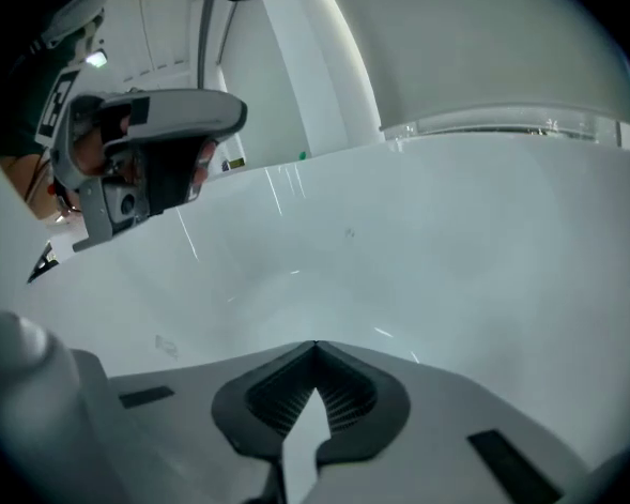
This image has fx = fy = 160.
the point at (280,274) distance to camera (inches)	26.5
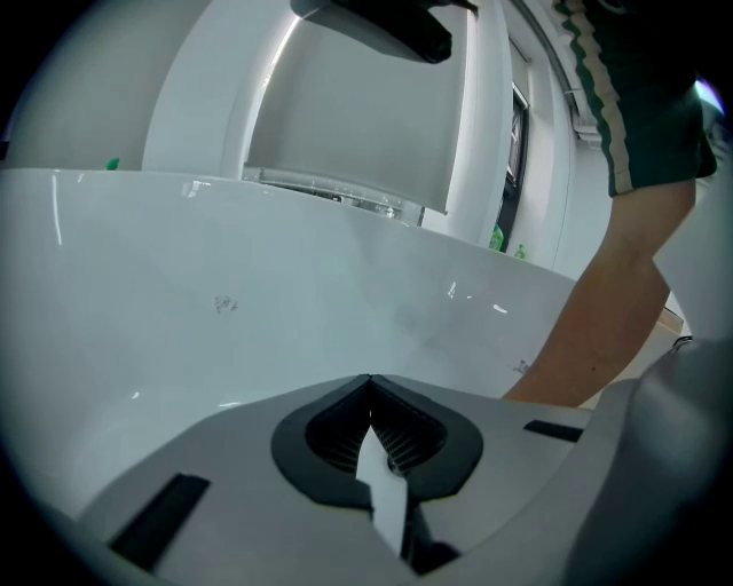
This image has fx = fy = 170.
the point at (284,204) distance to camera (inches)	9.2
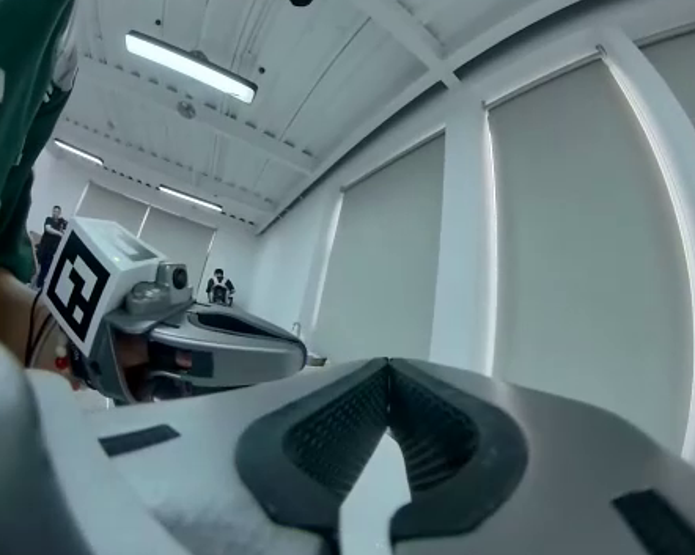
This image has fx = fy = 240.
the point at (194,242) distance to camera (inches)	175.2
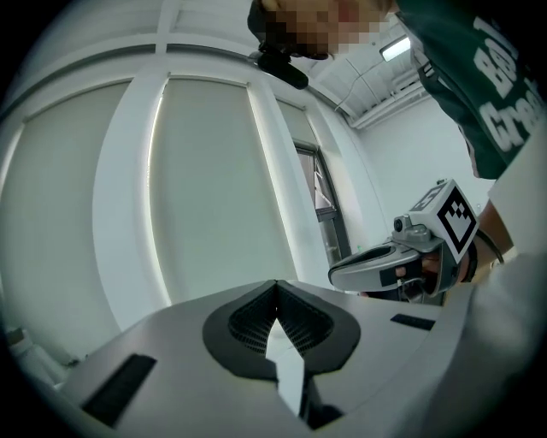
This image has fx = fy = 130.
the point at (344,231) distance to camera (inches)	51.2
